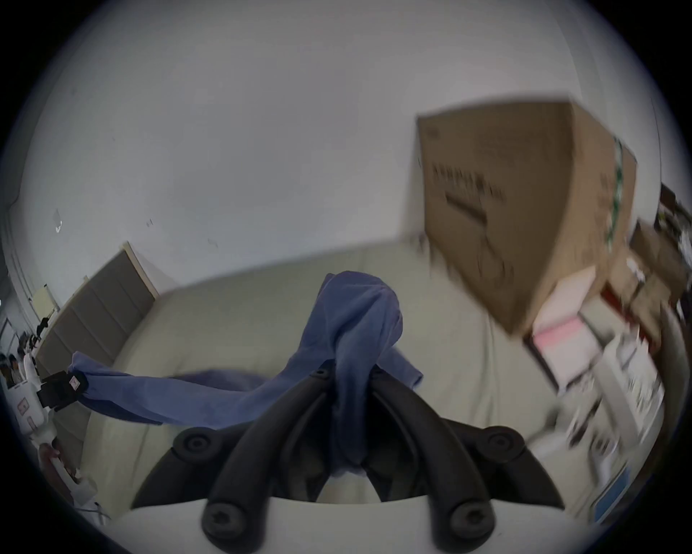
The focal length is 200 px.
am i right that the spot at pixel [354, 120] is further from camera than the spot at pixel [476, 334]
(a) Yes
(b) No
a

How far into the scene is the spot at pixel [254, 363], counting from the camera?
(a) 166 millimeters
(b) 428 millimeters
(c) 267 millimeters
b

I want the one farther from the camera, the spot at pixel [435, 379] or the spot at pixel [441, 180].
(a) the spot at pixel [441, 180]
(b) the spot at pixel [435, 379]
a

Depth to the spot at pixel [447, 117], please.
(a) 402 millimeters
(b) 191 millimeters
a

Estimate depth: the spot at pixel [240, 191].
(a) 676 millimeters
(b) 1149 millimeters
a

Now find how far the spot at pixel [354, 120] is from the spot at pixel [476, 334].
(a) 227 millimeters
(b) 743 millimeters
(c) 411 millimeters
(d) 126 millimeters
b

